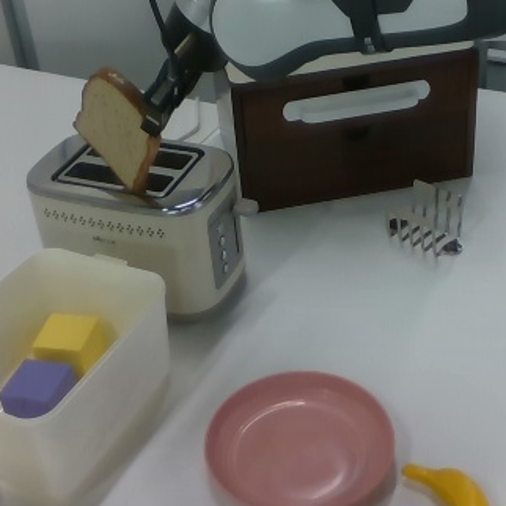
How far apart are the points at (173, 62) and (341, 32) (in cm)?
26.6
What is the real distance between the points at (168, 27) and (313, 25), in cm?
24.5
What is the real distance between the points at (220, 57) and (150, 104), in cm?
8.6
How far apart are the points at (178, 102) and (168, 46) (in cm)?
7.6
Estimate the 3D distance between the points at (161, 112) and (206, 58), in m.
0.073
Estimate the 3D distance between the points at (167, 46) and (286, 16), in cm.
23.5
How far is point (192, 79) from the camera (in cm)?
96.9
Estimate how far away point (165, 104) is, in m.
0.947
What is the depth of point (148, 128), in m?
1.035
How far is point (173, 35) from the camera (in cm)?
92.7
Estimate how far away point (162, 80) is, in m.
0.955
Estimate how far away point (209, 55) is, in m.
0.927
